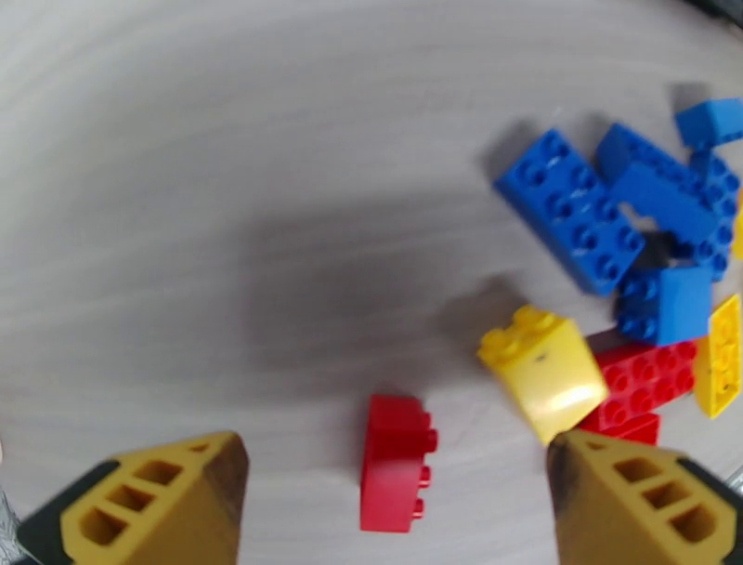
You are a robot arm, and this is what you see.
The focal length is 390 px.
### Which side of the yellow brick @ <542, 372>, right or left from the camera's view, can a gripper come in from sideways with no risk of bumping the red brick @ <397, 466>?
Right.

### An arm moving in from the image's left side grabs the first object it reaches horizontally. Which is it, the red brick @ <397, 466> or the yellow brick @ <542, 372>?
The red brick.

